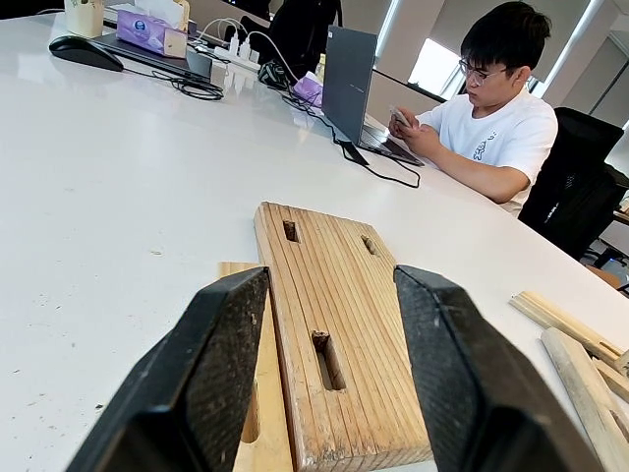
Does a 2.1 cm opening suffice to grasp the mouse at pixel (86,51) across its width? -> No.
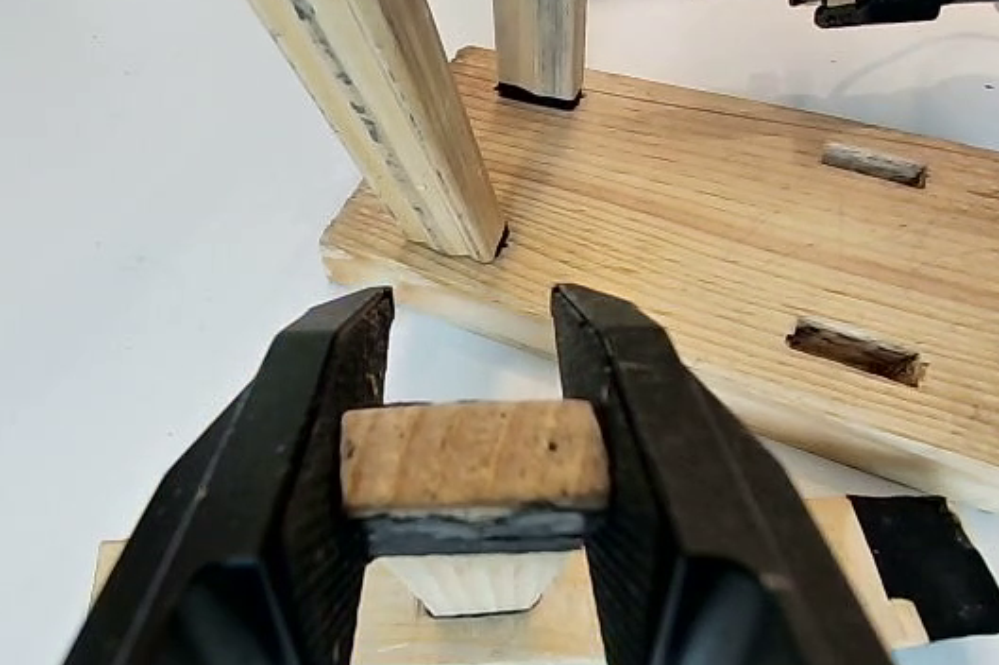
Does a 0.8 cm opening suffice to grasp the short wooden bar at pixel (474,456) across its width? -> No.
